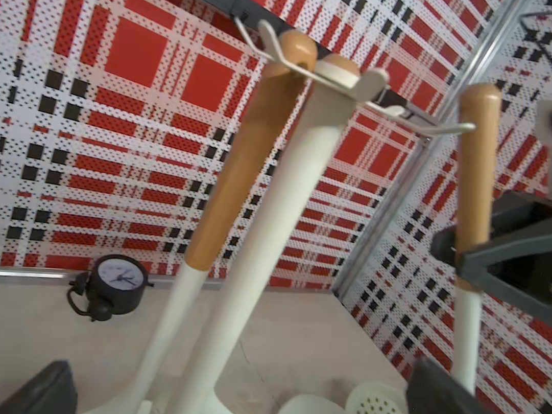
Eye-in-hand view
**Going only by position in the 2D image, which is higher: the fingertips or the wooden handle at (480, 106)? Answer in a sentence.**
The wooden handle at (480, 106) is higher in the 2D image.

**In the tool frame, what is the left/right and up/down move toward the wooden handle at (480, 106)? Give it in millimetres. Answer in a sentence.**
The in-plane displacement from the gripper axis to the wooden handle at (480, 106) amounts to 135 mm right and 37 mm up.

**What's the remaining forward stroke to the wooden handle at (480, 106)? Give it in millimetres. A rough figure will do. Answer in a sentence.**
The axial distance from the jaws to the wooden handle at (480, 106) is 127 mm.

